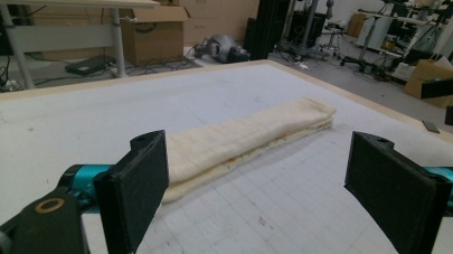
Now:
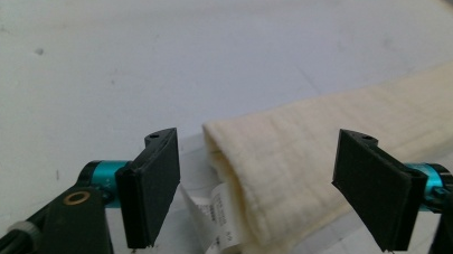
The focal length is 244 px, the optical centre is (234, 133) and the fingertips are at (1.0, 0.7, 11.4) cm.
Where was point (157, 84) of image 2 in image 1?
[107, 135]
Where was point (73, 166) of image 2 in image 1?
[56, 176]
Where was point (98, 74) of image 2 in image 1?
[69, 135]
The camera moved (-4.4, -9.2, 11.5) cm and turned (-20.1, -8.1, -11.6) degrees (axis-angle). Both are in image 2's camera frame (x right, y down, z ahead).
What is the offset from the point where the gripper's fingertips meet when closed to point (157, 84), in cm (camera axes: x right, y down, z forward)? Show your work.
In image 1: (107, 135)
Lens distortion: small
Without the rotation = (107, 135) rotated by (20.1, 8.1, 11.6) degrees = (151, 26)
Shift in y = 26 - 84 = -58 px
Pixels from centre = 26 - 133 = -107 px
Depth = (focal length · move down - pixels from centre · move ahead) / shift = (244 · (-9.2) - (-107) · 11.5) / (-58) = (-2244.8 - (-1230.5)) / (-58) = -1014.3 / (-58) = 17.5 cm
Right of the camera = (x - centre x) · depth / focal length = (157 - 234) · 17.5 / 244 = -5.5 cm
Down from the camera = (y - centre y) · depth / focal length = (84 - 133) · 17.5 / 244 = -3.5 cm
Offset = (right, down, depth) - fingertips = (-5.5, -3.5, 17.5) - (1.0, 0.7, 11.4) = (-6.5, -4.2, 6.1) cm
If I closed now, would that point be between the fingertips? no
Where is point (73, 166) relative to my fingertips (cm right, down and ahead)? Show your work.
In image 1: (56, 176)
Lens distortion: small
Without the rotation = (56, 176) rotated by (20.1, 8.1, 11.6) degrees = (105, 59)
Shift in y = 59 - 166 = -107 px
Pixels from centre = 59 - 133 = -74 px
Depth = (focal length · move down - pixels from centre · move ahead) / shift = (244 · (-9.2) - (-74) · 11.5) / (-107) = (-2244.8 - (-851)) / (-107) = -1393.8 / (-107) = 13.0 cm
Right of the camera = (x - centre x) · depth / focal length = (73 - 234) · 13.0 / 244 = -8.6 cm
Down from the camera = (y - centre y) · depth / focal length = (166 - 133) · 13.0 / 244 = 1.8 cm
Offset = (right, down, depth) - fingertips = (-8.6, 1.8, 13.0) - (1.0, 0.7, 11.4) = (-9.6, 1.1, 1.6) cm
If I closed now, would that point be between the fingertips? no
